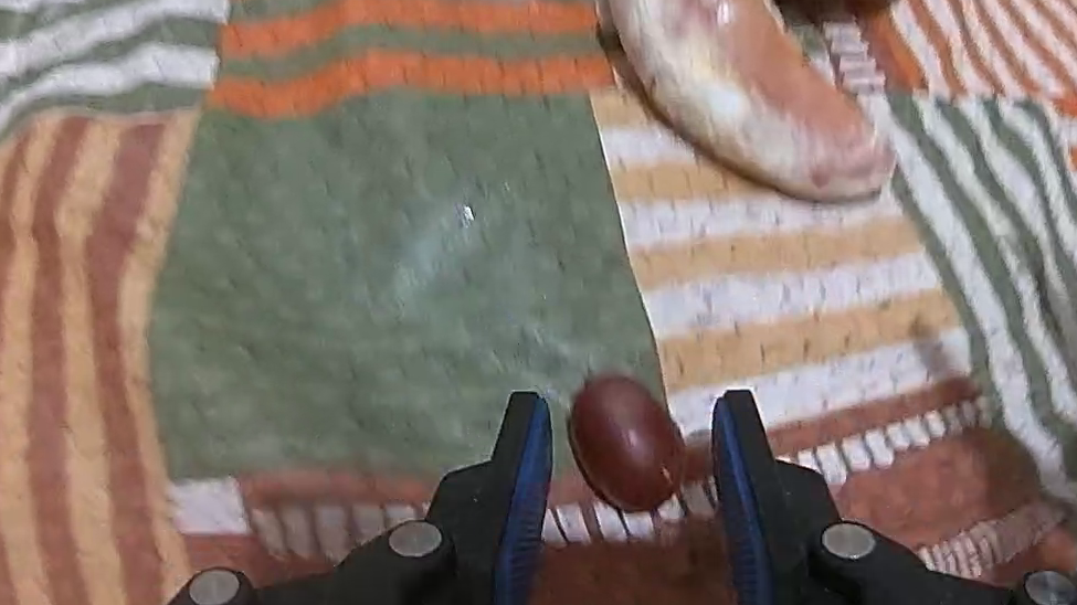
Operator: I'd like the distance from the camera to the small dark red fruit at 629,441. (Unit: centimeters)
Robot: 12.3
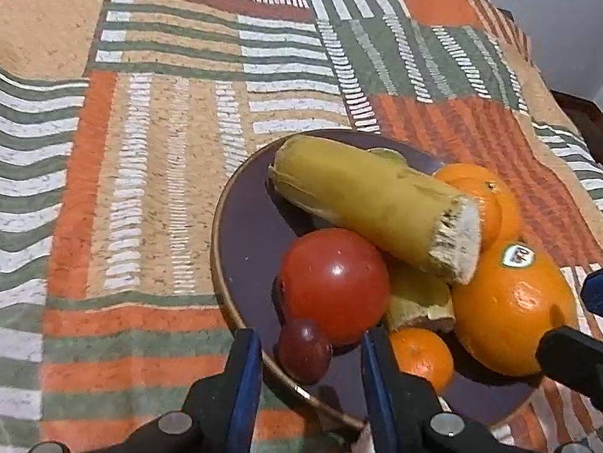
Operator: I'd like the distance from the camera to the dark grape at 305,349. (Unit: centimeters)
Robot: 15.1
